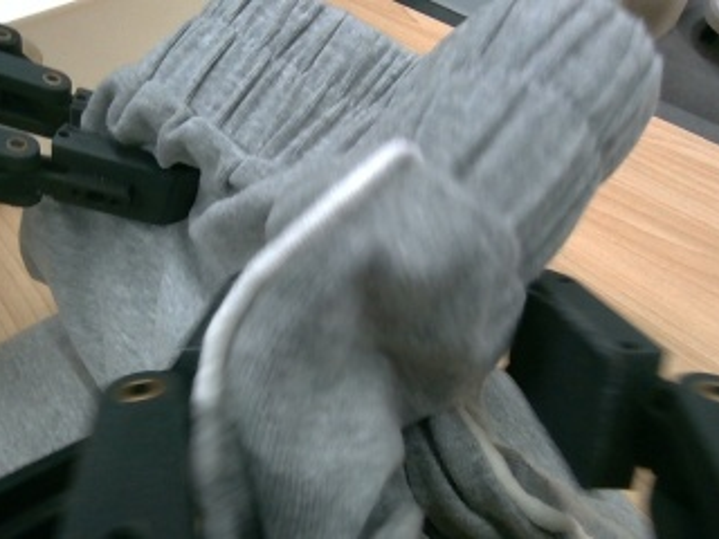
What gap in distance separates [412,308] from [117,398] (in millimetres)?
45

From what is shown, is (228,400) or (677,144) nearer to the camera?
(228,400)

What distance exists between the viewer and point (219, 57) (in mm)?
118

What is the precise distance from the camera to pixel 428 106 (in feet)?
0.297

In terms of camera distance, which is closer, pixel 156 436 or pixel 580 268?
pixel 156 436

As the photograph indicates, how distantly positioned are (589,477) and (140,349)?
11.9 centimetres

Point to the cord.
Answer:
(295, 241)

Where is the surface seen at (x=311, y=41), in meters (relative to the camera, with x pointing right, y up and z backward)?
(-0.012, 0.058, -0.124)

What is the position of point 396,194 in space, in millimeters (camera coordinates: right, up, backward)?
(6, 12, -81)

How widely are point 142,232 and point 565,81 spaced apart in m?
0.123

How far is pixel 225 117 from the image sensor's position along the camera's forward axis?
0.376 feet

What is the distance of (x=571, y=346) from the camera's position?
77 millimetres

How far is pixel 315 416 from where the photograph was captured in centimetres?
7.8

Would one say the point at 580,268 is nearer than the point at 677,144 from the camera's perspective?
Yes

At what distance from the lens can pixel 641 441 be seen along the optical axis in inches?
2.74

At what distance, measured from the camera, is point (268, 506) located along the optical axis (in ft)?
0.249

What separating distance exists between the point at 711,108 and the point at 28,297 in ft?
5.550

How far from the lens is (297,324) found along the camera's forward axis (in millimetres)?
78
